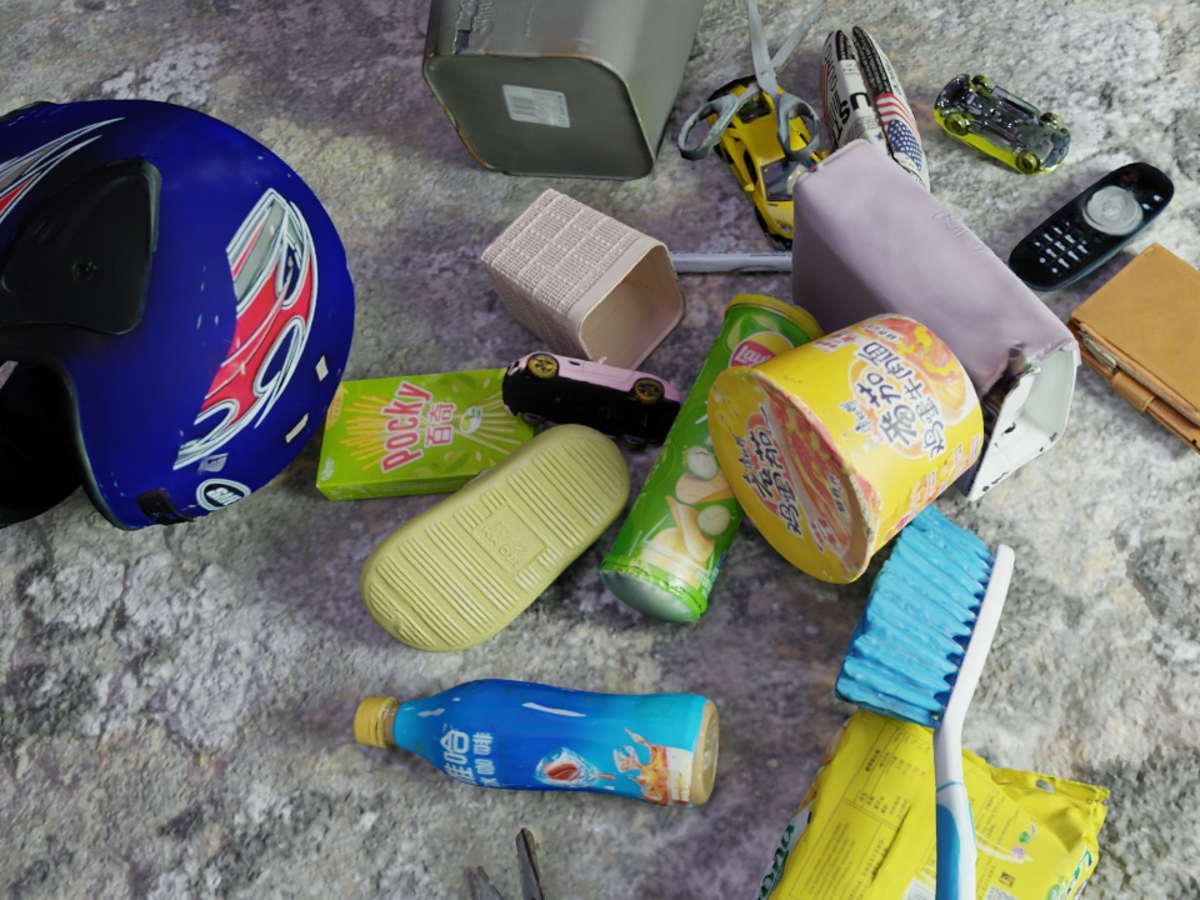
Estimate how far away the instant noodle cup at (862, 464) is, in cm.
66.5
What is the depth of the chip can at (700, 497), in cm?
74.6
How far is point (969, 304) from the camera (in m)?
0.680
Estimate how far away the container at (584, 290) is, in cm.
81.4
